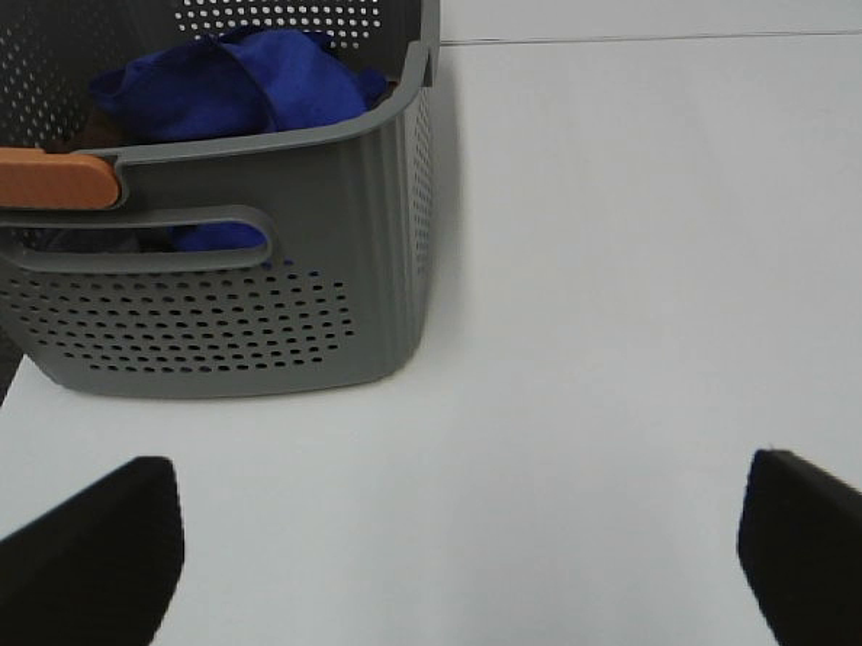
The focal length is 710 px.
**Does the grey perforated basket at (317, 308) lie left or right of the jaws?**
Left.

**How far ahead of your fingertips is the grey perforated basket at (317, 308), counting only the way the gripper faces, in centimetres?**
Roughly 24.5 cm.

